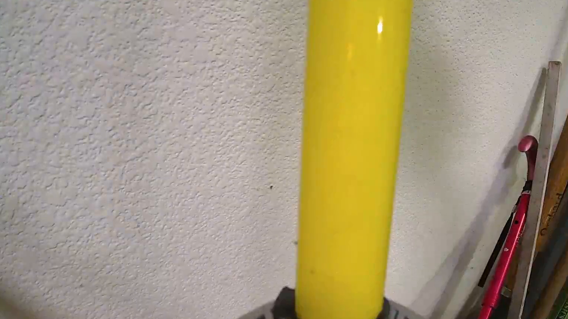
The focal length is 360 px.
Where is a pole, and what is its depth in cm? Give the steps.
Location: (352, 98)
Endpoints: (301, 157), (397, 162)
Apparent size = sqrt((397 - 301)^2 + (162 - 157)^2) = 96 px
Real size ≈ 2.8 cm
Depth = focal length * real size / apparent size = 360 * 2.8 / 96 = 10.5 cm
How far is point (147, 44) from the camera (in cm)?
20.4
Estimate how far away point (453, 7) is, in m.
0.351
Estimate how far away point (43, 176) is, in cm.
20.0
